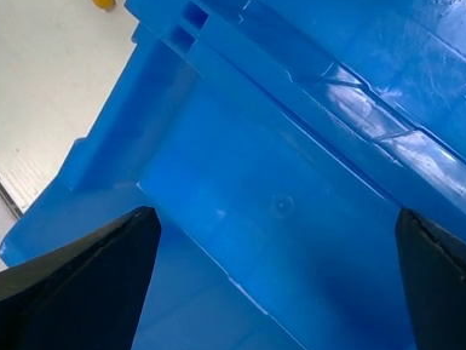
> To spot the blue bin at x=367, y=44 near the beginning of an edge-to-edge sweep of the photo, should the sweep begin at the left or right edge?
Right
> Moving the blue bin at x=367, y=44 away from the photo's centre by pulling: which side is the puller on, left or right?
Right
